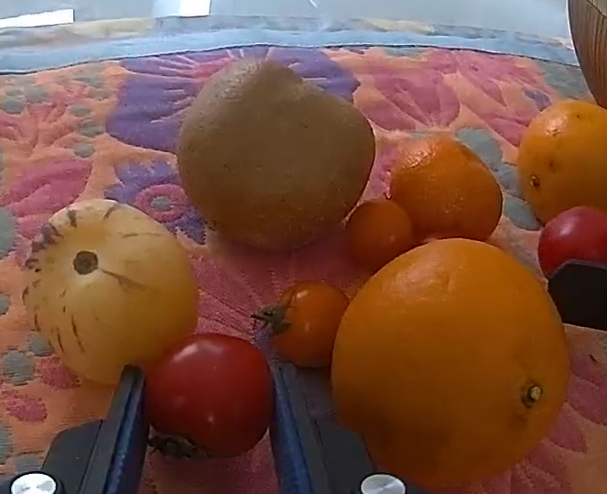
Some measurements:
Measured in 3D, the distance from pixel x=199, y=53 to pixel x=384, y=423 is 0.204 meters.
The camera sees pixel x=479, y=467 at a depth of 0.114 meters.
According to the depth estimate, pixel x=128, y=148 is 0.202 meters from the camera.
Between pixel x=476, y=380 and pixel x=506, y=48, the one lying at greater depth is pixel x=506, y=48.
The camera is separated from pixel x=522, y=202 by 0.234 meters.
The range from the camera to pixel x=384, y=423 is 0.116 meters.
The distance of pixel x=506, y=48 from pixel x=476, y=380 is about 0.308 meters.
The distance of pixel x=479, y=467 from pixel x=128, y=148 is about 0.161 meters.
